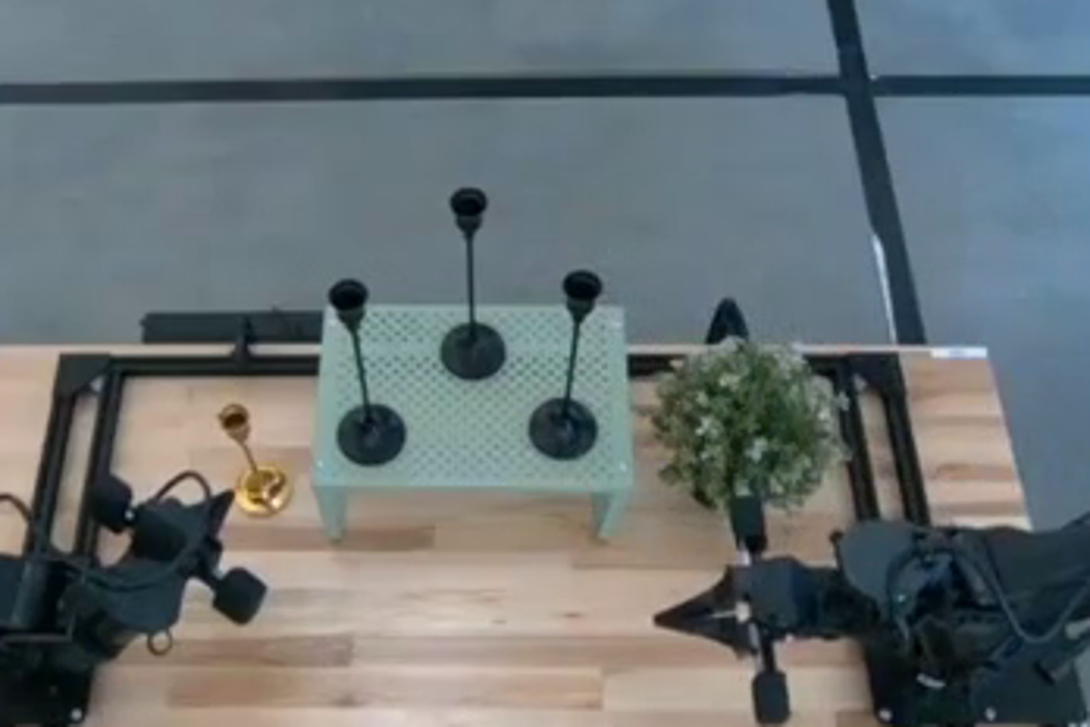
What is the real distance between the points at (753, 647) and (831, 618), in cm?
6.7
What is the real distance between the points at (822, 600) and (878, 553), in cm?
8.5
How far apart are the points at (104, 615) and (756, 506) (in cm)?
54.1
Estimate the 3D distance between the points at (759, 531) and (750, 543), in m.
0.023
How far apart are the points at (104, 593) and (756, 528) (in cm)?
53.6
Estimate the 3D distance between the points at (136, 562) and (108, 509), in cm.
6.9
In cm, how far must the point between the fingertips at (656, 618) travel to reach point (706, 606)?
4.5
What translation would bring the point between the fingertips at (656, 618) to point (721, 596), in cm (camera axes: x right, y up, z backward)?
4.8, 2.2, 3.3
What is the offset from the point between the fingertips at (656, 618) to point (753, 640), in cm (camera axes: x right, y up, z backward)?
7.2, -1.3, 4.1
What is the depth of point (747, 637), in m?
0.823
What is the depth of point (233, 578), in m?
0.904
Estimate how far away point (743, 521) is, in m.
0.839
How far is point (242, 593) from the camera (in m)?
0.901
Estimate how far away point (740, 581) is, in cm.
83.4
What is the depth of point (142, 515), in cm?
85.3
